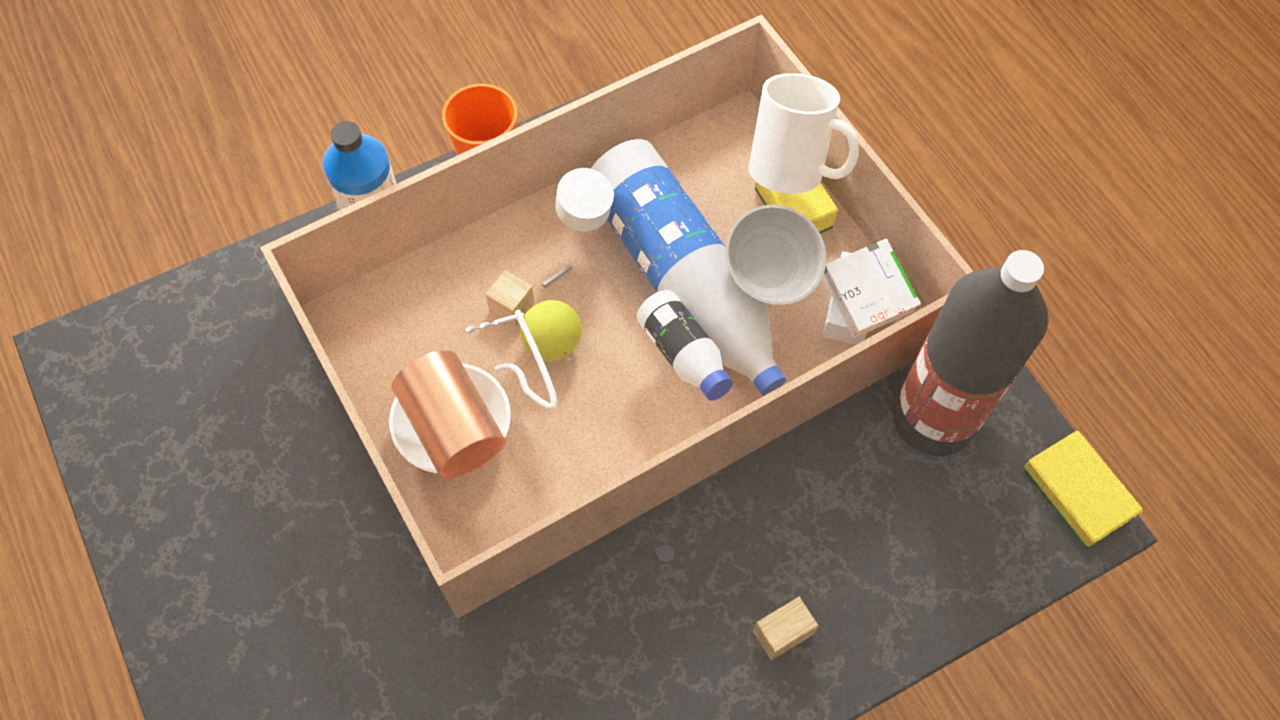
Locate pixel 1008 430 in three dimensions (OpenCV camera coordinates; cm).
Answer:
(38.5, 7.4, 122.3)

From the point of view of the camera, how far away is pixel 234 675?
43.54 inches

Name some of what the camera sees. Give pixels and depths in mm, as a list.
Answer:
- bottle (972,355): 1012 mm
- bowl (775,254): 1217 mm

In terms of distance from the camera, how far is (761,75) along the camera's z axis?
4.476ft

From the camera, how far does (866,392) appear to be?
1.24 meters

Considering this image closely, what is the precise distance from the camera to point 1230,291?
7.258ft

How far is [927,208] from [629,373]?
4.035 ft

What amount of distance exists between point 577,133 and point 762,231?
24.1 centimetres

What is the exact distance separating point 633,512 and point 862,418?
0.27 metres

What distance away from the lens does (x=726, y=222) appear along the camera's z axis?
132.8cm

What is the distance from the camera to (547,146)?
1.28 meters

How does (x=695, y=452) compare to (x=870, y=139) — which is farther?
(x=870, y=139)

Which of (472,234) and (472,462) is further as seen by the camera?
(472,234)

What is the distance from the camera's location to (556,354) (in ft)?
3.98

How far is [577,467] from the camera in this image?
1197mm

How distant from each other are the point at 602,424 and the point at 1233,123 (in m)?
1.79

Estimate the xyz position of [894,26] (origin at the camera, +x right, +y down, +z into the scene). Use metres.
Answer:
(0.540, -0.708, 2.488)

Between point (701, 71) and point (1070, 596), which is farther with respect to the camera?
point (1070, 596)
